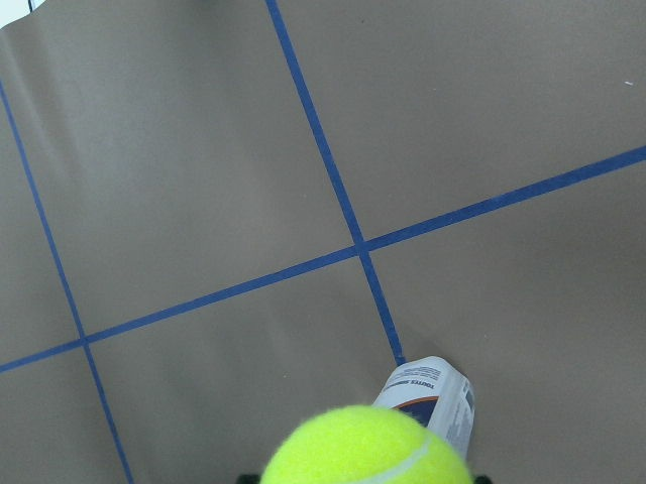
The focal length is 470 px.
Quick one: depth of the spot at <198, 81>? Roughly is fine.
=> Maybe 478 mm.
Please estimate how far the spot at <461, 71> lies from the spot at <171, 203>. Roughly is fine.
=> 323 mm
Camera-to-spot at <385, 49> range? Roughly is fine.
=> Depth: 399 mm.
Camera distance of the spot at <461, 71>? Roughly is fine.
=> It's about 376 mm away.
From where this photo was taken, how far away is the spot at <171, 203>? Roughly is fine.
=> About 510 mm.
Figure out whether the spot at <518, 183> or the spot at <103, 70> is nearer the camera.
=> Closer: the spot at <518, 183>
